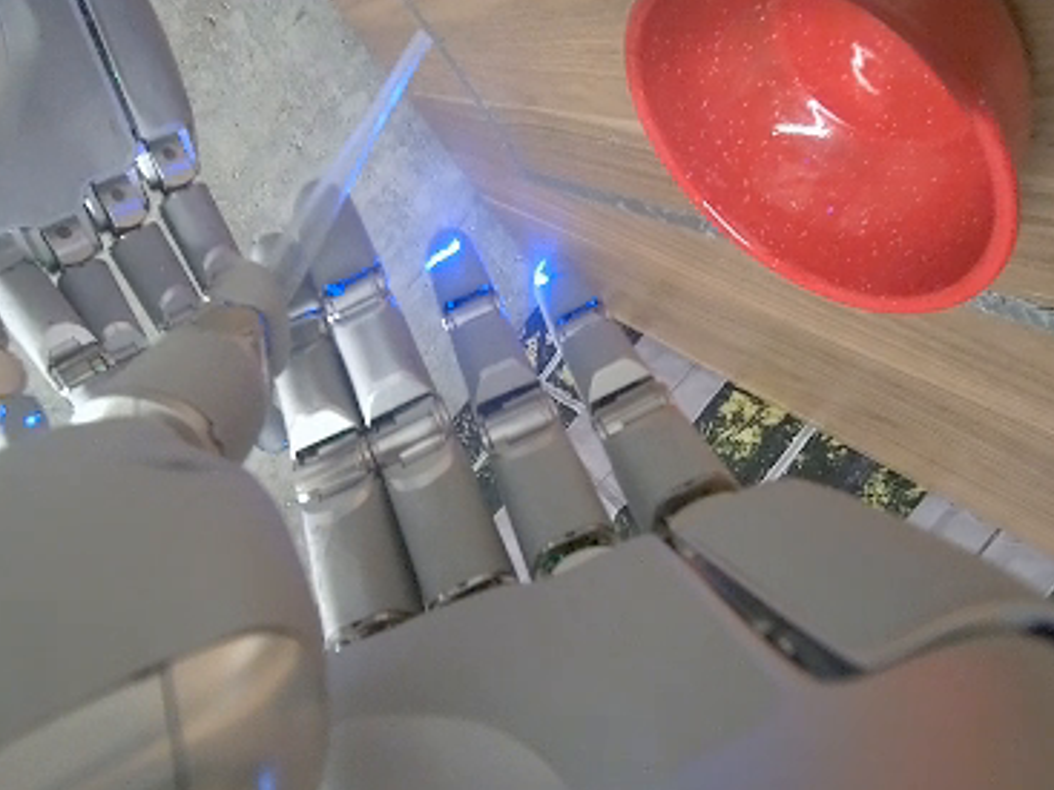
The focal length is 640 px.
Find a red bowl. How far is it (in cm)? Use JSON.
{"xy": [825, 56], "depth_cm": 26.3}
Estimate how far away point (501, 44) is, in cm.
49.3
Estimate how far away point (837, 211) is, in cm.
28.8
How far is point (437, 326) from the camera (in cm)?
95.8
